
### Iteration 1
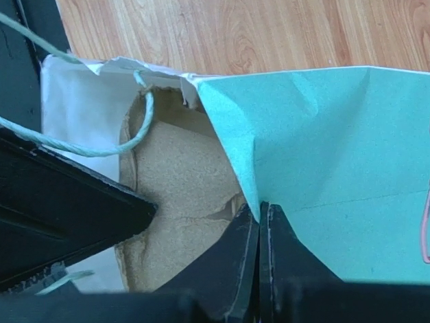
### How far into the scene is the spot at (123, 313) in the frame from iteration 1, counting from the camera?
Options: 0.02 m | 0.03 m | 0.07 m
0.03 m


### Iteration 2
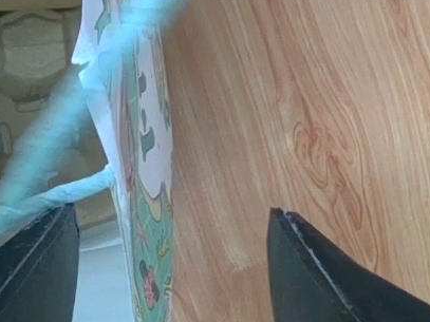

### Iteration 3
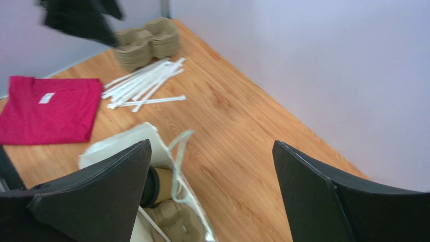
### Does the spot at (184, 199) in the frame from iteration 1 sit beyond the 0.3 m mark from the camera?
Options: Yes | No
No

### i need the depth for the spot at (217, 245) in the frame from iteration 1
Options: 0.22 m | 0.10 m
0.10 m

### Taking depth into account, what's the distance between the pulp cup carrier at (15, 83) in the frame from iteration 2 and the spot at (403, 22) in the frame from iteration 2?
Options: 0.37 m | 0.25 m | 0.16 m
0.25 m

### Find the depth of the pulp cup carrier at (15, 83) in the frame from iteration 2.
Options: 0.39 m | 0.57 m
0.39 m

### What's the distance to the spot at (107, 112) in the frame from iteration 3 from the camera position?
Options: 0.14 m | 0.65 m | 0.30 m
0.65 m

